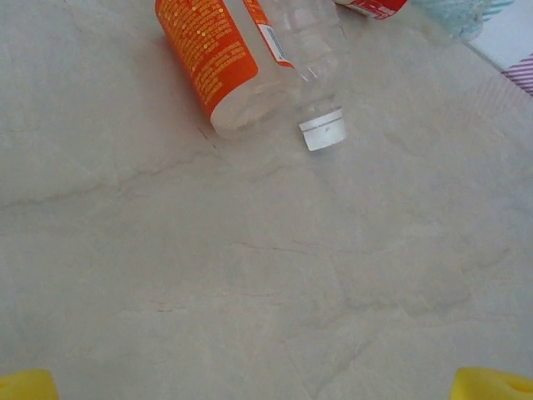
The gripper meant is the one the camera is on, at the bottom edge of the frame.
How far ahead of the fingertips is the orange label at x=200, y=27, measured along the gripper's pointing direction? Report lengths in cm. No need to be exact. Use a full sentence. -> The forward distance from the fingertips along the gripper's pointing direction to the orange label at x=200, y=27 is 17cm.
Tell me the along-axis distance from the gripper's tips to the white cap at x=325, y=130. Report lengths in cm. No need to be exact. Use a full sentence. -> Along the gripper's pointing direction, the white cap at x=325, y=130 lies ahead of the fingertips by 21cm.
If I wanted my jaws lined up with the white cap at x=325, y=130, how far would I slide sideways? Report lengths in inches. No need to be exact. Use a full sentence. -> Lining my fingers up with the white cap at x=325, y=130 takes a sideways move of 2in to the right.
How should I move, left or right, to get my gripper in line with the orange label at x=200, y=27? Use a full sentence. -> The orange label at x=200, y=27 lies to the gripper's left.
